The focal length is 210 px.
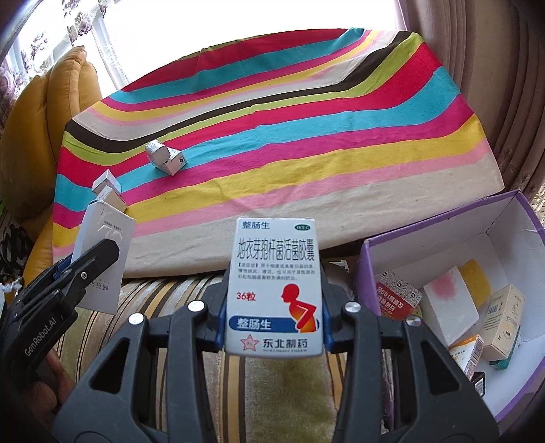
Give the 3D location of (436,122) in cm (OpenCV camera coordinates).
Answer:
(27.5, -15.4, 25.5)

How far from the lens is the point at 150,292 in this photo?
6.76 inches

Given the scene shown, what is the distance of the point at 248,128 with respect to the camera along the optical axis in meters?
0.328

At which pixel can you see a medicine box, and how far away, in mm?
(275, 286), 84 mm

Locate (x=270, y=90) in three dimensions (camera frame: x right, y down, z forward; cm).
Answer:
(-1.0, -28.8, 43.7)

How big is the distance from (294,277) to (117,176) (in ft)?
1.440

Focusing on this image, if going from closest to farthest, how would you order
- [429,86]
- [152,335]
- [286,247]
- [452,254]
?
[152,335] → [286,247] → [452,254] → [429,86]

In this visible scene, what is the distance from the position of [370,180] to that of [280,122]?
0.184m

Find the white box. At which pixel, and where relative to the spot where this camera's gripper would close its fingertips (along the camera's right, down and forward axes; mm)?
(118, 271), offset (-127, 11, -1)

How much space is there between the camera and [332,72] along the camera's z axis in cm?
42.2

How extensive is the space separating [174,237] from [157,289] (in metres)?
0.062

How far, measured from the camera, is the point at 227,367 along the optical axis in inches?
3.84

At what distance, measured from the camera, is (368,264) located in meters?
0.151

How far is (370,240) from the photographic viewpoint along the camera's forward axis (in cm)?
16.3

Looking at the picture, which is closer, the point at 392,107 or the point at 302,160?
the point at 302,160

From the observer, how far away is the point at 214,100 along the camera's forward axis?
471mm

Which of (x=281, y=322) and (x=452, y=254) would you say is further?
(x=452, y=254)

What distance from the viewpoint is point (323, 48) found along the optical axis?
470 mm

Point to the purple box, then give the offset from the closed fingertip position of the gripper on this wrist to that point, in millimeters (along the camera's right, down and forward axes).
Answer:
(443,225), offset (178, -23, 42)

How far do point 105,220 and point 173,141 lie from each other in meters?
0.294
